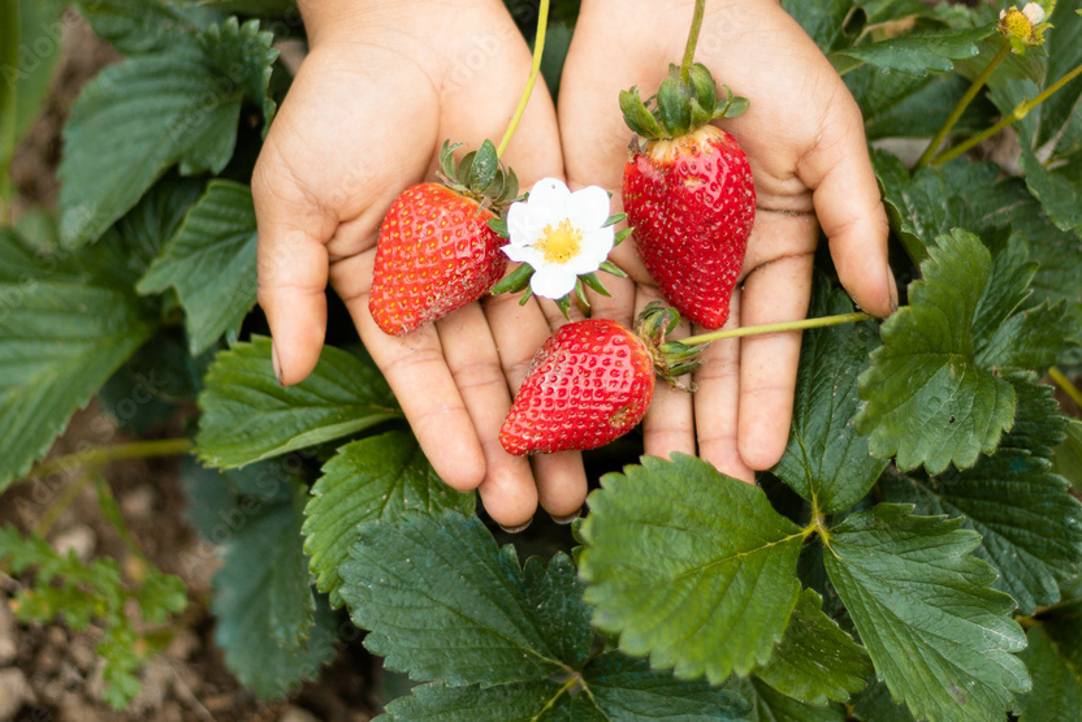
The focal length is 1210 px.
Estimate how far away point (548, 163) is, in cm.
31.7
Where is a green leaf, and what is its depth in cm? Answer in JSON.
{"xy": [7, 56], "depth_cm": 40.1}
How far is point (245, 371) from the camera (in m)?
0.306
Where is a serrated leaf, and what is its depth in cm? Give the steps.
Position in the image: (463, 602)
Edge pixels: (341, 566), (591, 641)
Size in the image = √((591 - 341)² + (641 - 566)²) = 261 px
Physical size ≈ 6.1 cm
Distance from the camera = focal length × physical size / size in the image = 1210 × 6.1 / 261 = 28.3 cm
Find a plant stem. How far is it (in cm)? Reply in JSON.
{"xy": [537, 40], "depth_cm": 28.4}
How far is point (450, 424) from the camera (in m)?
0.290
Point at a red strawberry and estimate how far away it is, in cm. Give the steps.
Position in the image: (688, 195)
Edge pixels: (672, 68), (704, 325)
Size in the image = √((704 - 672)² + (325 - 68)²) = 259 px
Physical size ≈ 5.9 cm
Distance from the camera = focal length × physical size / size in the image = 1210 × 5.9 / 259 = 27.6 cm
